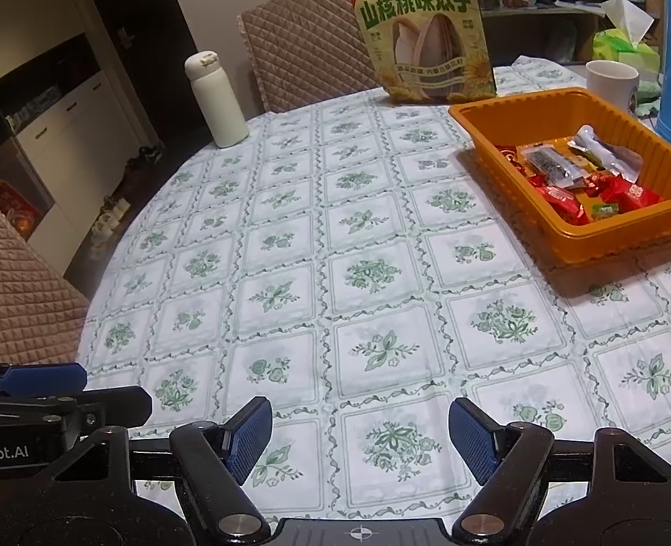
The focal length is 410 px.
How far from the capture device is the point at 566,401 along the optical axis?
25.3cm

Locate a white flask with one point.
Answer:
[213, 100]

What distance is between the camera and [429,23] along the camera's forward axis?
0.53 m

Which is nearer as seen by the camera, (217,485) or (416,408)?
(217,485)

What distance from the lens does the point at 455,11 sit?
503 millimetres

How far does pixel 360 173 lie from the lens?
1.747ft

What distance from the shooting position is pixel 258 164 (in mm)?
636

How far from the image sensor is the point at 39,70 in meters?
1.91

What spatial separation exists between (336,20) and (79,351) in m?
1.17

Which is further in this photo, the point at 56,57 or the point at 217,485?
the point at 56,57

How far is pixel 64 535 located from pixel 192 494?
27 mm

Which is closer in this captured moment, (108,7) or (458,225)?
(458,225)

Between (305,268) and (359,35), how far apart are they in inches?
41.64

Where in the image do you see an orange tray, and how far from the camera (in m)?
[634, 241], 0.319 m

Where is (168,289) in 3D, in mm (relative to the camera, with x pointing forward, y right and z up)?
(476, -204, -17)

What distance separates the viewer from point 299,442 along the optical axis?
0.958 feet

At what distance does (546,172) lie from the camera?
0.41 m

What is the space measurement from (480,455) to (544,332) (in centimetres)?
23.5

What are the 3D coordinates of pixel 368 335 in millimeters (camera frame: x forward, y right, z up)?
(346, 28, -53)
